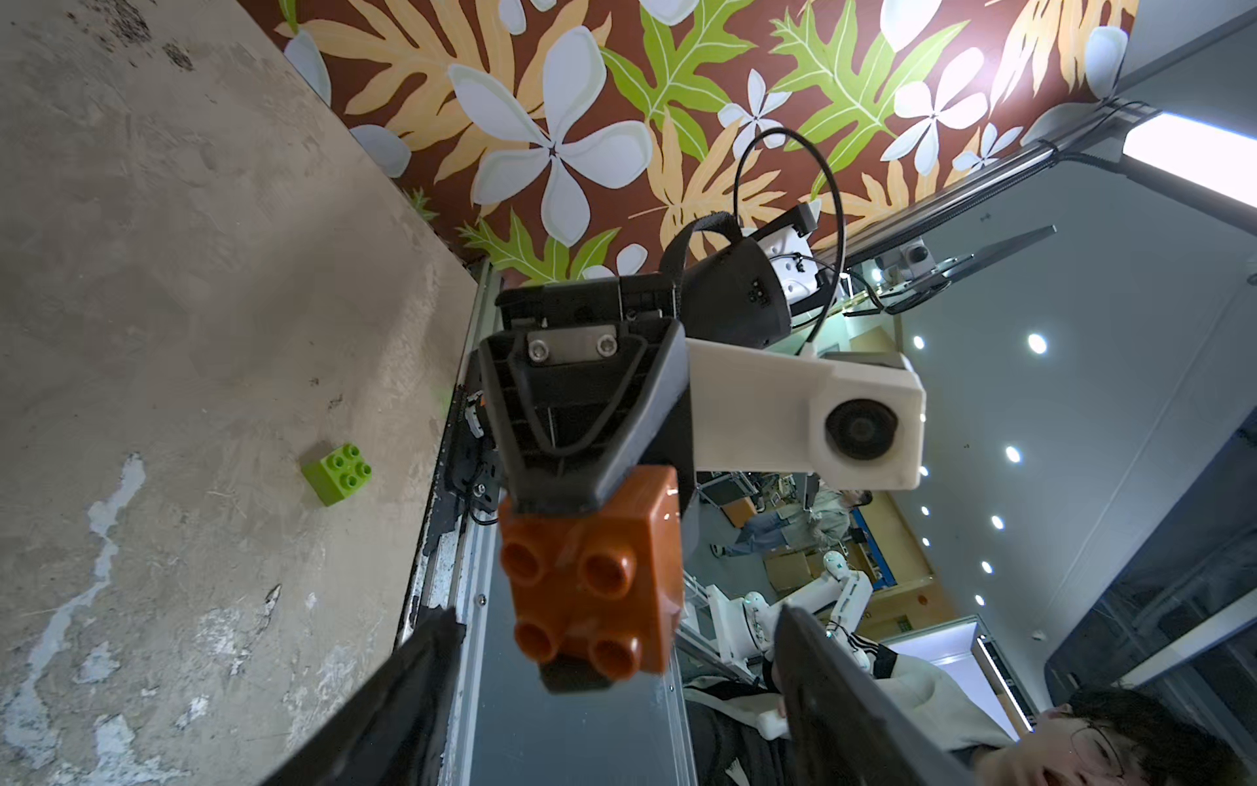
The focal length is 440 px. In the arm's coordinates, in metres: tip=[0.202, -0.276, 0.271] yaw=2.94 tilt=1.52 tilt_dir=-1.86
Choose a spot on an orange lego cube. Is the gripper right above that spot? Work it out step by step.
Orange lego cube: at (596, 577)
Spot straight below the gripper: (624, 634)
Gap right in the image ≈ -0.022 m
Gap up in the image ≈ -0.002 m
Image right, in the arm's axes = (cos(yaw), sin(yaw)) = (cos(2.94), sin(2.94)) = (-0.980, 0.200)
Image up, in the arm's axes = (-sin(yaw), cos(yaw)) = (-0.200, -0.980)
Move = gap right × image right + gap up × image up = -0.022 × (-0.980, 0.200) + (-0.002) × (-0.200, -0.980) = (0.022, -0.002) m
New position = tip + move = (0.202, -0.276) + (0.022, -0.002) = (0.224, -0.278) m
Distance to move = √(0.022² + (-0.002)²) = 0.022 m
Lined up (within 0.02 m)? 0.022 ≥ 0.02, so no
